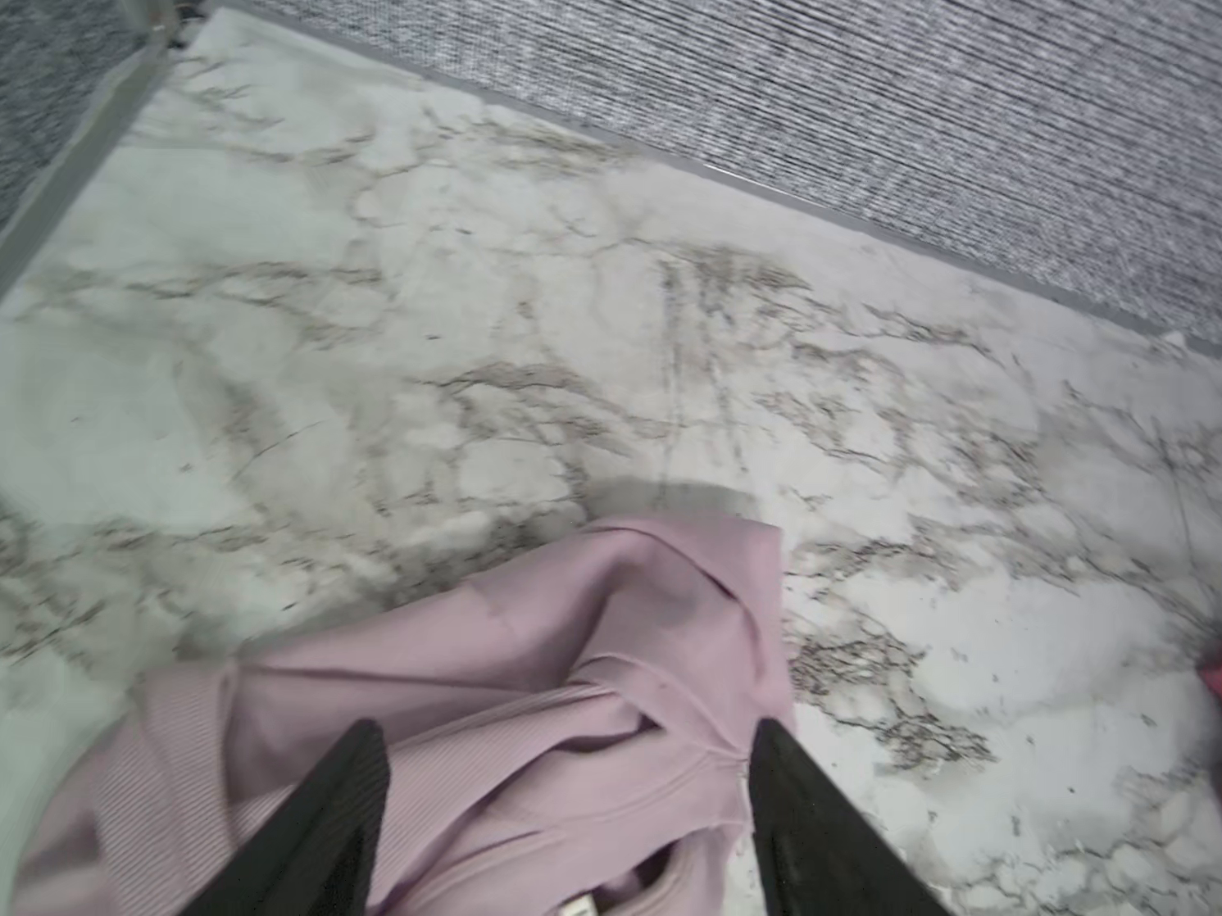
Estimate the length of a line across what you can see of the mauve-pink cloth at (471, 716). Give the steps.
Physical size ≈ 27.1 cm
Edges: (128, 716), (790, 716)
Apparent size = 790 - 128 = 662 px
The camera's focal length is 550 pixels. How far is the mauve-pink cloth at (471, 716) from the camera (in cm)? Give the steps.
Depth = focal length * physical size / apparent size = 550 * 27.1 / 662 = 22.5 cm
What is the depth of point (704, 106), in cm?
39.7
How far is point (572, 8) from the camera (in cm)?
36.2
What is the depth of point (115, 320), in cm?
27.4
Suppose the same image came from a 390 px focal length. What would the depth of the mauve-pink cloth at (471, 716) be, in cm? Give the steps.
Depth = focal length * physical size / apparent size = 390 * 27.1 / 662 = 16.0 cm
